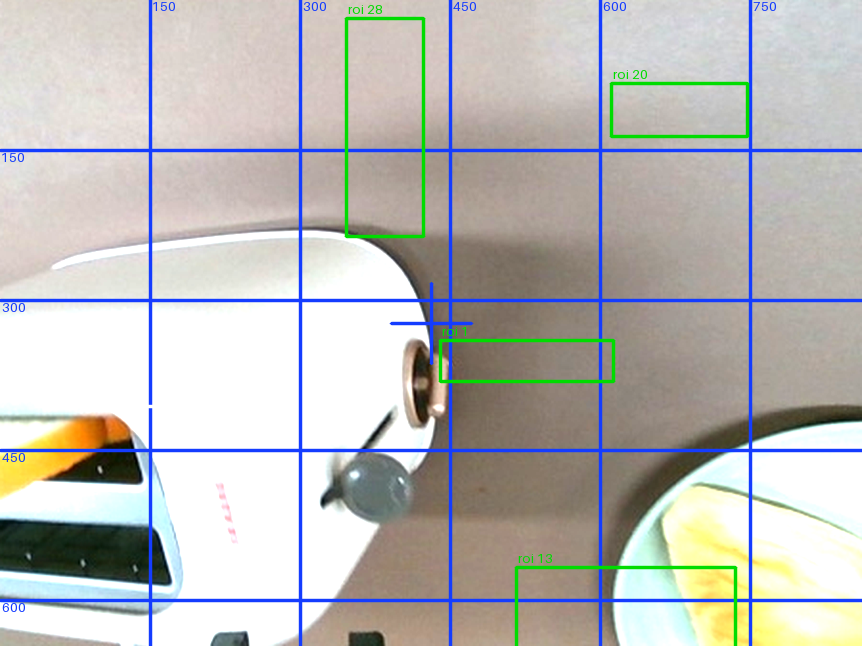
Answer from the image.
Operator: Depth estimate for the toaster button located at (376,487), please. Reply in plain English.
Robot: The range from the camera to the toaster button located at (376,487) is 9.3 inches.
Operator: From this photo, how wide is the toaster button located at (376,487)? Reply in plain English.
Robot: A gripper closing on the toaster button located at (376,487) needs an opening of about 0.9 inches.
